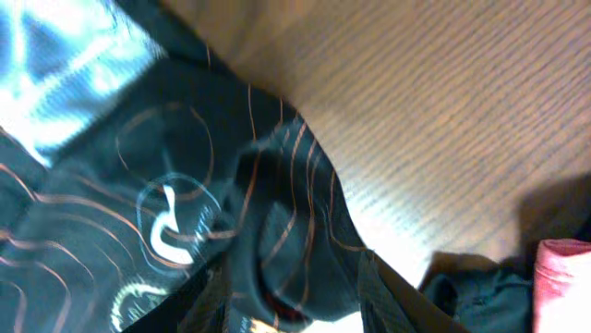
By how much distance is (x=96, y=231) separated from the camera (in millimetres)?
152

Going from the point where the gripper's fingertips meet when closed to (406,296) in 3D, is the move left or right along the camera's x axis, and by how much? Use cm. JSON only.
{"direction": "right", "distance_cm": 2.5}

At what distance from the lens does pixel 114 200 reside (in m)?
0.147

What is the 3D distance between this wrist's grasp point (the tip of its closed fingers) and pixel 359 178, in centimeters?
7.3

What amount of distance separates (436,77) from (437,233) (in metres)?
0.083

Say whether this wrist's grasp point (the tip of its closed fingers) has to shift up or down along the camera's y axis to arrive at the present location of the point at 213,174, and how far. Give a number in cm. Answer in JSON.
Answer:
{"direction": "up", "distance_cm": 3.1}

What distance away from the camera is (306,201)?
0.147 m

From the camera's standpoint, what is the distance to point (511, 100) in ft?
0.478

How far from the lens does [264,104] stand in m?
0.139

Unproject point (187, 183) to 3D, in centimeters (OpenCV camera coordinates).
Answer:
(-5.0, 0.9, 14.2)

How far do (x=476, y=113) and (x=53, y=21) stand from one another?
19.7 centimetres

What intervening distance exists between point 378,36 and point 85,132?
0.143 metres

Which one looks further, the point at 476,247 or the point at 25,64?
the point at 476,247

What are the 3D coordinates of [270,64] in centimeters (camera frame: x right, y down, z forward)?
(-1.0, -4.6, 13.7)

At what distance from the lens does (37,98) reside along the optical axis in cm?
13.4

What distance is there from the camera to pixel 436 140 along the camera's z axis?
0.491 ft

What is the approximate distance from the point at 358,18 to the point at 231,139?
7.9 cm

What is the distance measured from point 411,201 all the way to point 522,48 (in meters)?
0.089

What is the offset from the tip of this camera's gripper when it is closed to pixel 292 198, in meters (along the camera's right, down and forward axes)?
(0.000, -0.019, 0.051)

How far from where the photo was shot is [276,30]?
133 millimetres

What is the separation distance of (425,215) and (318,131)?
7.5cm

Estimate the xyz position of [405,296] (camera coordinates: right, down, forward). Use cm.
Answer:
(2.5, 2.9, 6.5)

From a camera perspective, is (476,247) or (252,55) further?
(476,247)

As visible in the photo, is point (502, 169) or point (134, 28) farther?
point (502, 169)

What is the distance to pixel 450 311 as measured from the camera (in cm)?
16.4
